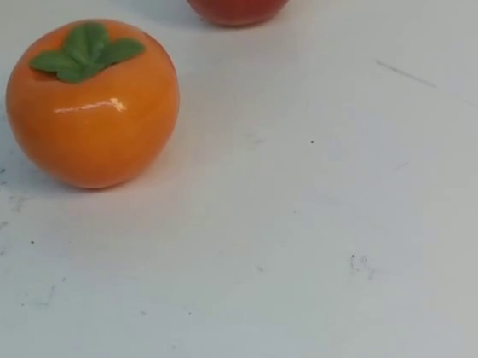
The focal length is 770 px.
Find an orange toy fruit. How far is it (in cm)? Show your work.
Pixel: (92, 85)
Edges: (43, 170), (143, 32)
Span in the image = sqrt((143 - 43)^2 + (170 - 32)^2) = 170 px
Real span ≈ 8.1 cm
Distance from the camera = focal length * real span / span in the image = 770 * 8.1 / 170 = 36.7 cm
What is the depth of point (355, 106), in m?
0.406
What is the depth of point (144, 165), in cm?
36.9
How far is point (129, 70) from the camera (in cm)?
34.9
